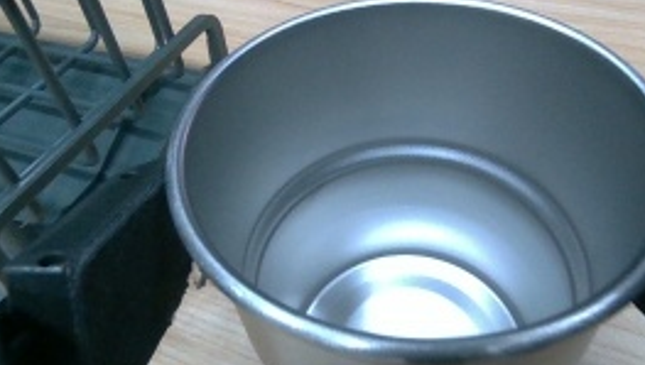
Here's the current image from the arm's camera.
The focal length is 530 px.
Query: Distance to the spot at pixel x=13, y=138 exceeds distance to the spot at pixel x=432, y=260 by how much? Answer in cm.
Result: 4.2 cm.
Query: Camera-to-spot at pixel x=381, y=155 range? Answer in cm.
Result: 11.9 cm.
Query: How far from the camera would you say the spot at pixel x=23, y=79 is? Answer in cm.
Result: 18.9 cm.
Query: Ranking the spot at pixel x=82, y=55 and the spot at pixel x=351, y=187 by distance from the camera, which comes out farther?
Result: The spot at pixel x=82, y=55.
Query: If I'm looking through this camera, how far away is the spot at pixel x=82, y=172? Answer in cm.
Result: 16.1 cm.
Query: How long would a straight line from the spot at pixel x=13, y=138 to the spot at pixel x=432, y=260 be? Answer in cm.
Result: 13.4 cm.
